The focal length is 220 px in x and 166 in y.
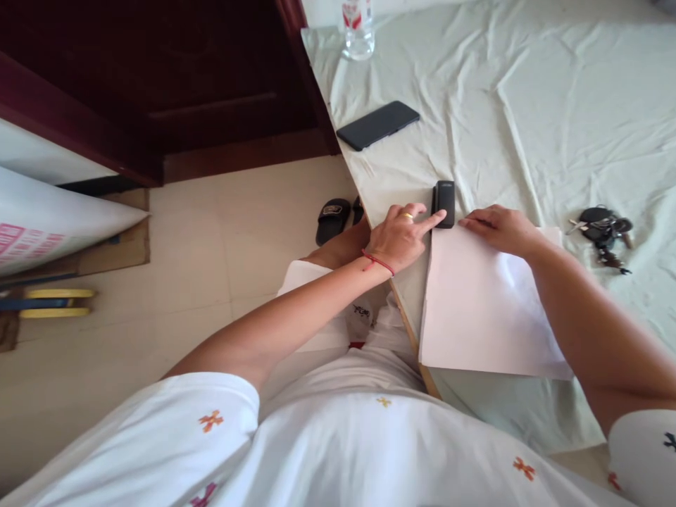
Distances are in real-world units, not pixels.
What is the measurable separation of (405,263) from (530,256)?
0.17m

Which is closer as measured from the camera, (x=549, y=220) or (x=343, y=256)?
(x=549, y=220)

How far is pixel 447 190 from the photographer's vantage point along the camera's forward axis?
0.35m

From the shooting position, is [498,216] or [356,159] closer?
[498,216]

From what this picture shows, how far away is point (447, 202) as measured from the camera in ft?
1.11

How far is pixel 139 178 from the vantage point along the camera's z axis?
121.2cm

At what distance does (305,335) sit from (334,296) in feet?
0.22

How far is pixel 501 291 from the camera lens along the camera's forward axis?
0.32m

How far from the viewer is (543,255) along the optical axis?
0.815 feet

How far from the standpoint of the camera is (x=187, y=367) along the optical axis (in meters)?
0.23

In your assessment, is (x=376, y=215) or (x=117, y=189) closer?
(x=376, y=215)

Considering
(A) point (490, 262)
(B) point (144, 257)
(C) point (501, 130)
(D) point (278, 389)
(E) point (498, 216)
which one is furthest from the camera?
(B) point (144, 257)

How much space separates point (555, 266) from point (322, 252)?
46.1 cm

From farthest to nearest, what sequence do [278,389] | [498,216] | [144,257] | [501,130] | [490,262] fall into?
1. [144,257]
2. [501,130]
3. [278,389]
4. [490,262]
5. [498,216]

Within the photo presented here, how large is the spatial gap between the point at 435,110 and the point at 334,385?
27.64 inches

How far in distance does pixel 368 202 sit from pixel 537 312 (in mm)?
369

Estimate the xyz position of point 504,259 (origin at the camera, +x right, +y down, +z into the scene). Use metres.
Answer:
(0.272, 0.012, 0.323)

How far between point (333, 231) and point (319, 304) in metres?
0.67

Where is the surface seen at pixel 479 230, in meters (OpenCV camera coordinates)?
(0.217, -0.048, 0.310)

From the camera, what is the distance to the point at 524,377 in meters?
0.28

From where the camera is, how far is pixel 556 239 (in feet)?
1.00

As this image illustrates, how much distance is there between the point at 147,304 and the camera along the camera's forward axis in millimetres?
1113

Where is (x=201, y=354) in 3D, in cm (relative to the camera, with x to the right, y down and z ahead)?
(-13.3, 13.1, 23.9)
